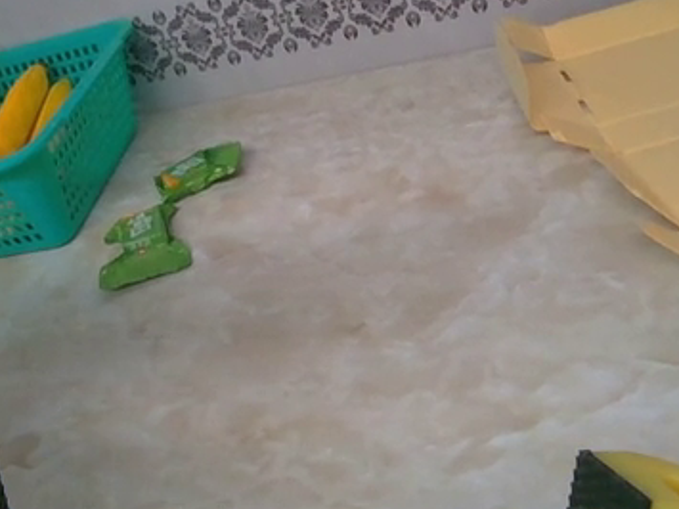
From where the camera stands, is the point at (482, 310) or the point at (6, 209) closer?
The point at (482, 310).
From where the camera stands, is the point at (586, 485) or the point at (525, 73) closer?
The point at (586, 485).
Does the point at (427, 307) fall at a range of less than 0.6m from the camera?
Yes.
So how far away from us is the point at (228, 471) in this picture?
~0.395m.
